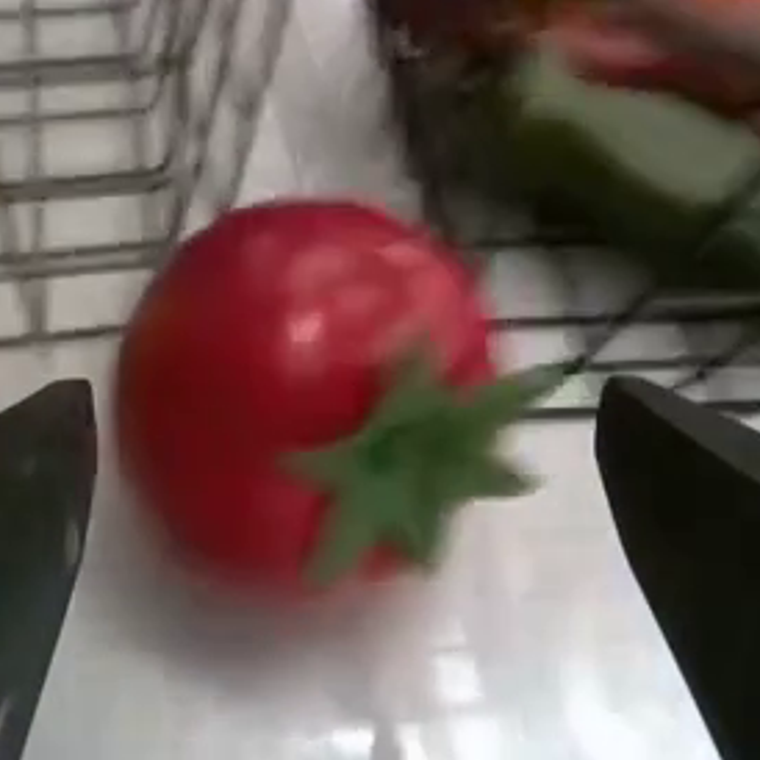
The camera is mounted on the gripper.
- How far from the camera would you say the tomato seen at (x=312, y=292) is?
- roughly 13.9 cm
- Am I right that the tomato seen at (x=312, y=292) is wider than 10 cm? (yes/no)
- no
